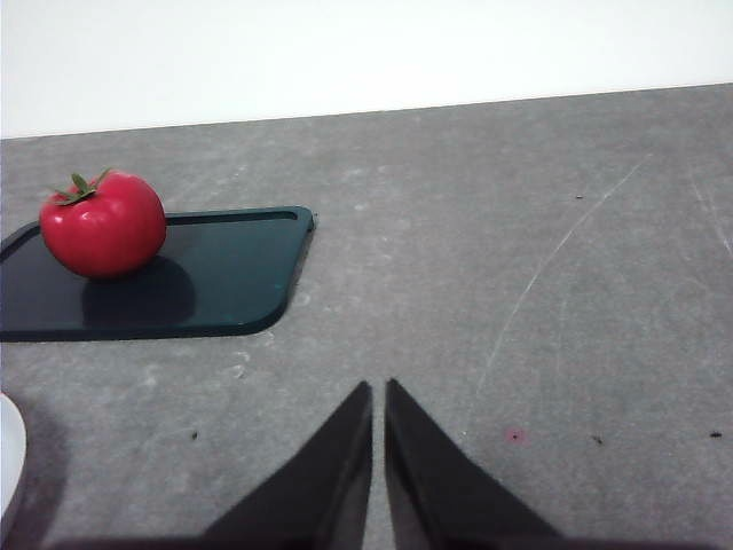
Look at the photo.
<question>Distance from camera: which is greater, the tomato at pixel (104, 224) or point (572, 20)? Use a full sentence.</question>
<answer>Given the tomato at pixel (104, 224) and point (572, 20), the farther one from the lens is point (572, 20).</answer>
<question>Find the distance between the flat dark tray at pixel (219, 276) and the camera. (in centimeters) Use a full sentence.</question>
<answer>The z-distance from the camera to the flat dark tray at pixel (219, 276) is 37.8 cm.</answer>
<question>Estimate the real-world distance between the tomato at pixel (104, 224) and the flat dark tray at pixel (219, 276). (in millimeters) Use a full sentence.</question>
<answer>Between the tomato at pixel (104, 224) and the flat dark tray at pixel (219, 276), the distance is 82 mm.</answer>
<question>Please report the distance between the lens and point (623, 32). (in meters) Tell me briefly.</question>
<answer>Point (623, 32) appears at a camera distance of 0.627 m.</answer>
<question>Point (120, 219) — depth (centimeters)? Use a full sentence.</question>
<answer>Seen from the camera, point (120, 219) lies at a depth of 35.6 cm.</answer>
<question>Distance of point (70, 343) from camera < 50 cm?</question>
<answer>yes</answer>
